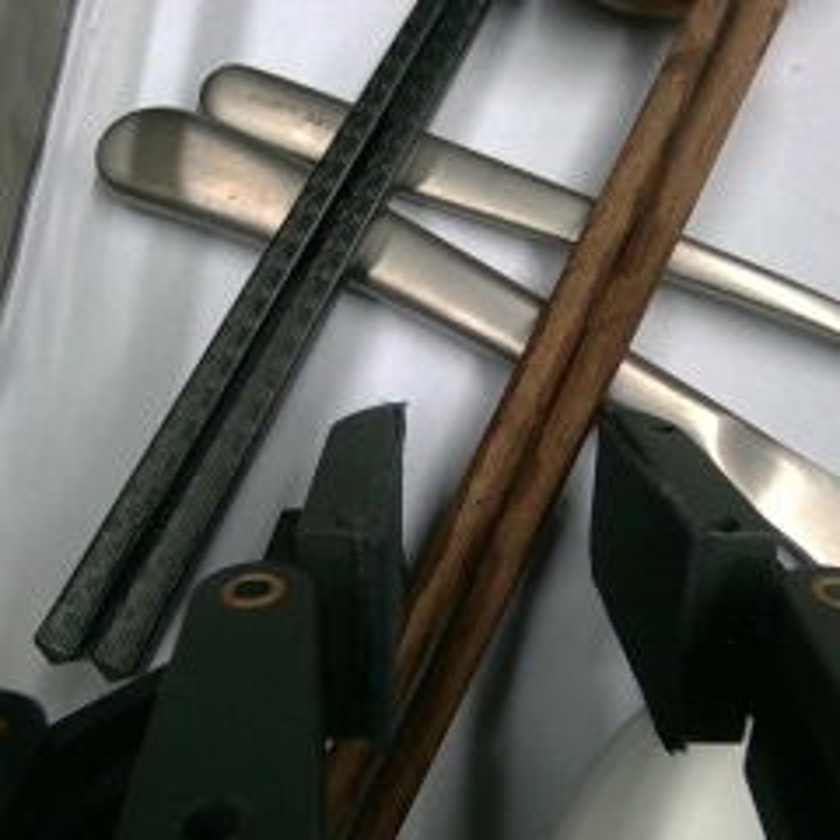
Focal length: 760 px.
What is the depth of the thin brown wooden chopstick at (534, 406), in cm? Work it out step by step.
Real span ≈ 1.2 cm
Edge pixels: (504, 392), (586, 431)
Span in the image = √((586 - 504)² + (431 - 392)²) = 91 px
Distance from the camera = focal length × real span / span in the image = 760 × 1.2 / 91 = 10.0 cm
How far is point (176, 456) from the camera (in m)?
0.100
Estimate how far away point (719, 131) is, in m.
0.106
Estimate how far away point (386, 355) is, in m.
0.118
